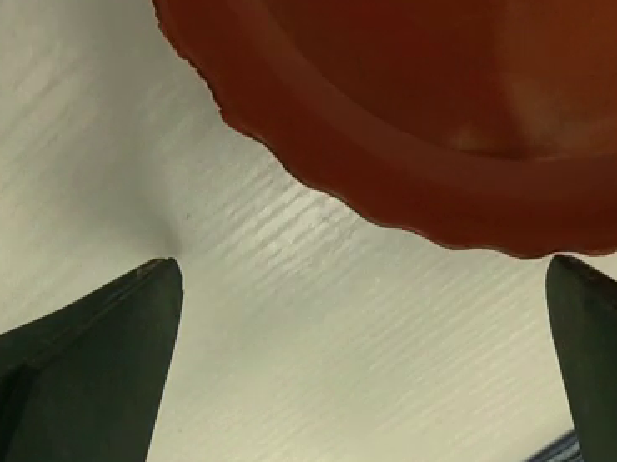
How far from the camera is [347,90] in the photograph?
134 millimetres

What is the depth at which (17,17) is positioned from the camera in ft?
0.406

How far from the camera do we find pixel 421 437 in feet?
0.682

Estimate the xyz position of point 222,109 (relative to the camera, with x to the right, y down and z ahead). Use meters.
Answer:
(-0.017, -0.025, 0.132)

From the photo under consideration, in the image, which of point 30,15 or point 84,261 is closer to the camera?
point 30,15

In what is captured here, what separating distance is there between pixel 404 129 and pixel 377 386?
8.5 cm

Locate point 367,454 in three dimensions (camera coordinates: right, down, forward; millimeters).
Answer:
(19, 71, 210)

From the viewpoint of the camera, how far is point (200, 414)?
0.193 meters

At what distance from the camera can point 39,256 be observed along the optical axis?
0.156 m

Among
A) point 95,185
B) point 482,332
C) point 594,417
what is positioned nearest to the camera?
point 594,417

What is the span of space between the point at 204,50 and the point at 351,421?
0.405ft

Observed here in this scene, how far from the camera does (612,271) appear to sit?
0.172 m

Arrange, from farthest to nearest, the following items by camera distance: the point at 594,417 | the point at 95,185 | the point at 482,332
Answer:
1. the point at 482,332
2. the point at 95,185
3. the point at 594,417

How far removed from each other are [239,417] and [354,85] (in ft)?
0.356

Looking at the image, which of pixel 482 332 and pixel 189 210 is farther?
pixel 482 332

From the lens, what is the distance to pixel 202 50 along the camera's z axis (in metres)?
0.125

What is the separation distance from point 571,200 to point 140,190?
10.0cm

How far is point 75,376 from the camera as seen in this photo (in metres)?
0.102

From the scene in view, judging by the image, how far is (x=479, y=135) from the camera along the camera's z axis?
0.143m

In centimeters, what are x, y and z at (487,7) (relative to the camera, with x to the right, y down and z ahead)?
(3.6, -4.5, 12.6)

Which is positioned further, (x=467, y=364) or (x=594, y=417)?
(x=467, y=364)

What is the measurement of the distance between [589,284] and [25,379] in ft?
0.318

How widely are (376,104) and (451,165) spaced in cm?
2.4
